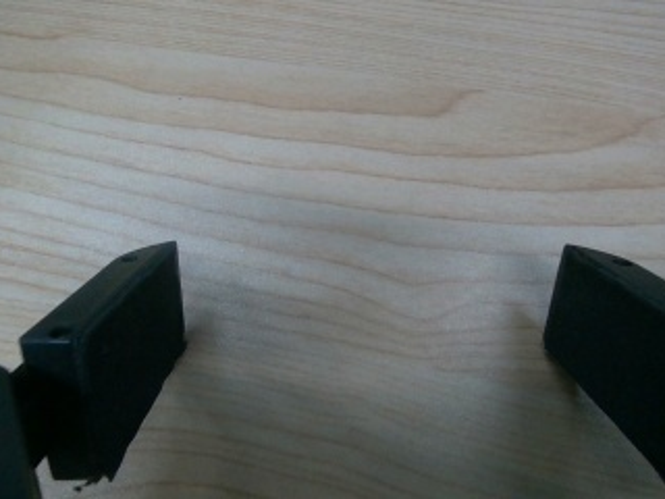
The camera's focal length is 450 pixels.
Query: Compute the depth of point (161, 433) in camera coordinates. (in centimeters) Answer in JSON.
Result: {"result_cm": 9.2}
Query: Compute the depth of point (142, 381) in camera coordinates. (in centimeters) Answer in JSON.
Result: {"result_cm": 7.3}
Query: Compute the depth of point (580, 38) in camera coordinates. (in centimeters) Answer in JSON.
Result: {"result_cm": 14.9}
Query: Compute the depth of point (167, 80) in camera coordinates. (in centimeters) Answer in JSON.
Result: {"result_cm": 13.7}
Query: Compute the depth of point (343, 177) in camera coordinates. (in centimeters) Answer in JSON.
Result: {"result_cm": 12.1}
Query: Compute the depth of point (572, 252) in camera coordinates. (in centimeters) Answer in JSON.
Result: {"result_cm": 8.4}
